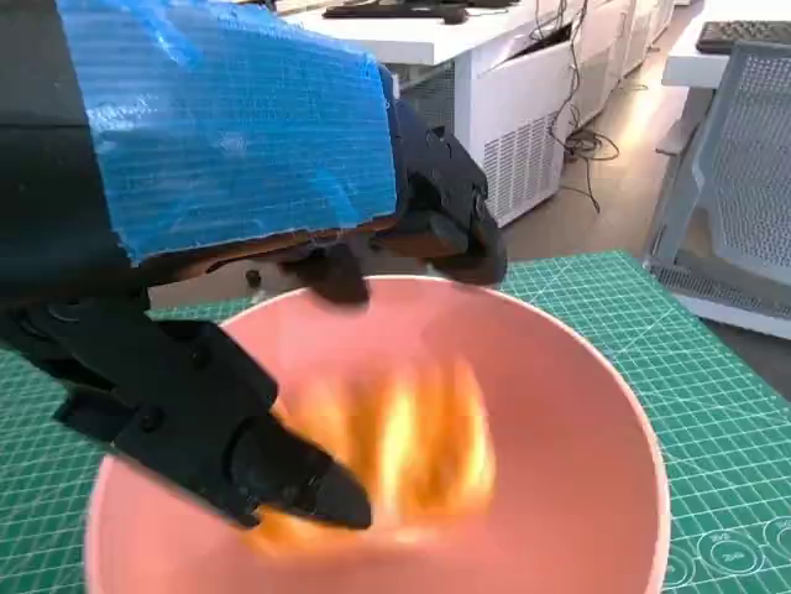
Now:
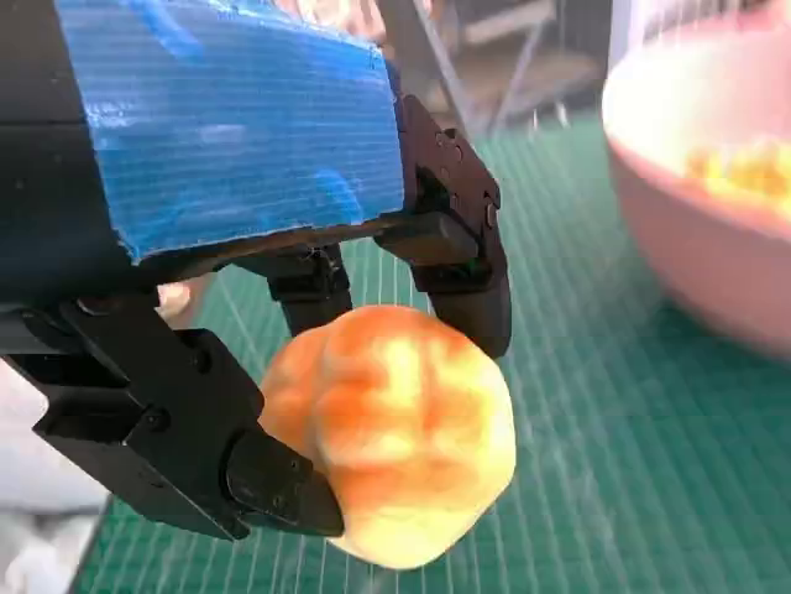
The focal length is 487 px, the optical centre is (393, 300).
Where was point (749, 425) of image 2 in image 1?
out of view
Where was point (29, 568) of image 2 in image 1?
out of view
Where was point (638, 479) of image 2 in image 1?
out of view
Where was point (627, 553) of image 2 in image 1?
out of view
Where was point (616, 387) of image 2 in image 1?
out of view
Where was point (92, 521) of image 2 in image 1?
out of view
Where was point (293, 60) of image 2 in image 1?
moved
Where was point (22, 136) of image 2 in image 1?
on the gripper
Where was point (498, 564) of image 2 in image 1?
out of view
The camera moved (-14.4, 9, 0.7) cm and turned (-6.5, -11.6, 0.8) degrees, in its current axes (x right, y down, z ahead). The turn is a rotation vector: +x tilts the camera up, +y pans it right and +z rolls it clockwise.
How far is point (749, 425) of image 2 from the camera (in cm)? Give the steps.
Match in image 1: out of view, so can't triangulate
Estimated depth: about 20.0 cm
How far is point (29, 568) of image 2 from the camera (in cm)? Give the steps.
Match in image 1: out of view, so can't triangulate
Estimated depth: about 21.2 cm
